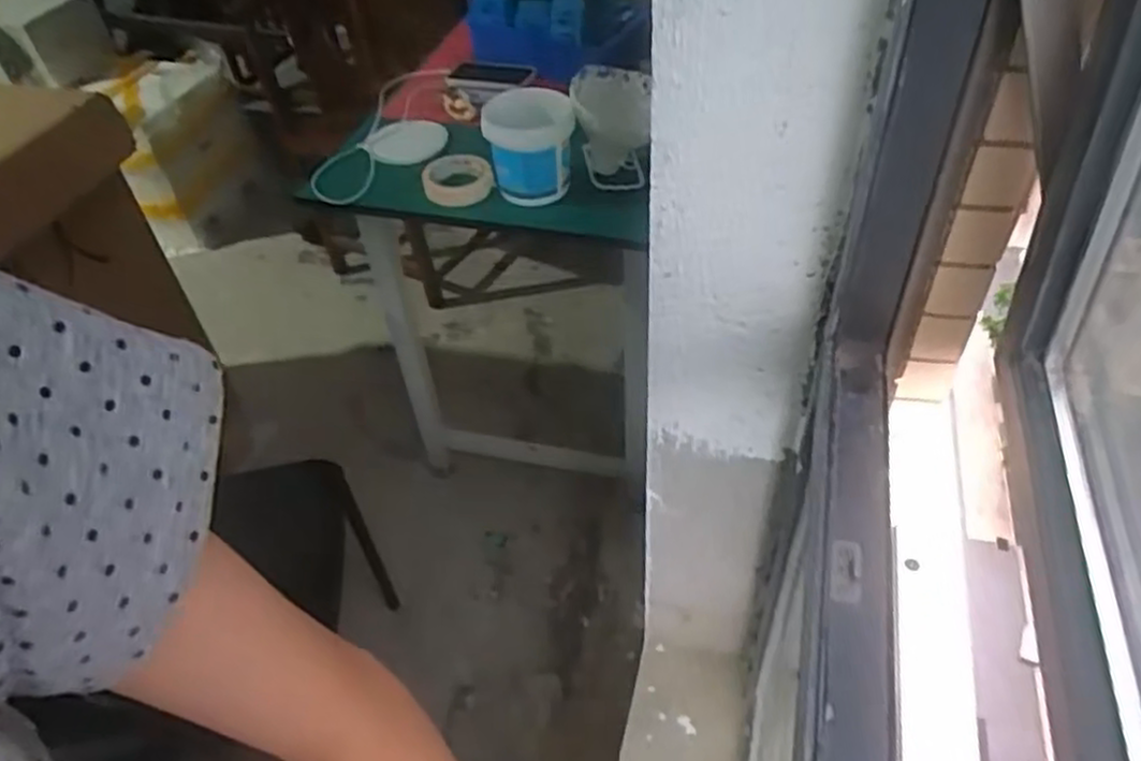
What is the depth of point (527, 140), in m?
1.141
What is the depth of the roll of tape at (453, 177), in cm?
124.0
